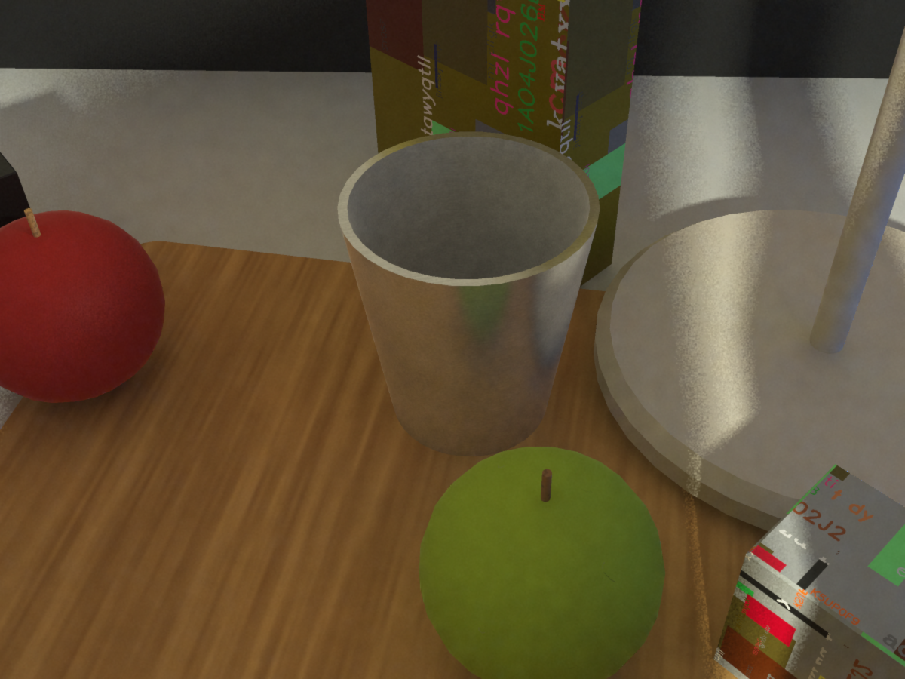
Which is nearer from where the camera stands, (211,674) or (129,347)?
(211,674)

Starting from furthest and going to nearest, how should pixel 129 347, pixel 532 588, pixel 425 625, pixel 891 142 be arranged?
pixel 129 347 > pixel 425 625 > pixel 891 142 > pixel 532 588

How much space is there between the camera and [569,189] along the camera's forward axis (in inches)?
12.92

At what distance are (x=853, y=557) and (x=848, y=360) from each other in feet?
0.391

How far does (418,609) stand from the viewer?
0.309 m

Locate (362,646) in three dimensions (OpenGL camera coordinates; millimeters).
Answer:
(-27, -91, -300)

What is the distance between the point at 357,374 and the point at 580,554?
6.00 inches

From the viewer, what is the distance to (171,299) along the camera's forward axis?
416 mm

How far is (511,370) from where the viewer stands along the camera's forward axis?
0.318 m

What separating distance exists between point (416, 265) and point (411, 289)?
7.3 cm

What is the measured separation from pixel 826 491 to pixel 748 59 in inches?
12.92

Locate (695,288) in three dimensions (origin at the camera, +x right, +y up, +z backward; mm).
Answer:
(93, 19, -388)

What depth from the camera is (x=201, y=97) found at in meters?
0.537

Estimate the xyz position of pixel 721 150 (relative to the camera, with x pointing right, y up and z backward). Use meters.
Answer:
(0.130, 0.091, -0.491)

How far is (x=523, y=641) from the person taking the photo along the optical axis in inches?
9.91

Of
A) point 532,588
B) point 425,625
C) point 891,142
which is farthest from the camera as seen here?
point 425,625

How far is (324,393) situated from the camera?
0.376 metres

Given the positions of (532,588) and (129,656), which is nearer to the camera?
(532,588)

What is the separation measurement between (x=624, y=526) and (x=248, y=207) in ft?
0.880

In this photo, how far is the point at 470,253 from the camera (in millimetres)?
366

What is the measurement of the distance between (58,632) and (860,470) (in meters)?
0.253

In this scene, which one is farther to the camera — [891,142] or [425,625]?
[425,625]

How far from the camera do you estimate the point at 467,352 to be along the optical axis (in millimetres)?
307
